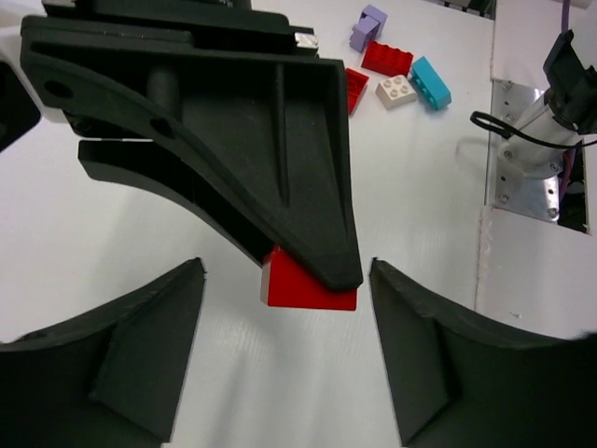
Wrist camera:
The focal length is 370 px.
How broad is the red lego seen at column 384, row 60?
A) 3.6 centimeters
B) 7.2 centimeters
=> A
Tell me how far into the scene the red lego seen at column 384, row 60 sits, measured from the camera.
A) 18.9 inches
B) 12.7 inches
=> A
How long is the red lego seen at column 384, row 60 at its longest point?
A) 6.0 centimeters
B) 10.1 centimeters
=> A
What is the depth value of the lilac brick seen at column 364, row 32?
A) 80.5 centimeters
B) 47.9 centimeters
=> B
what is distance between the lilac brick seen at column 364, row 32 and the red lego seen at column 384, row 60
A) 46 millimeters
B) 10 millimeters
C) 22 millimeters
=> A
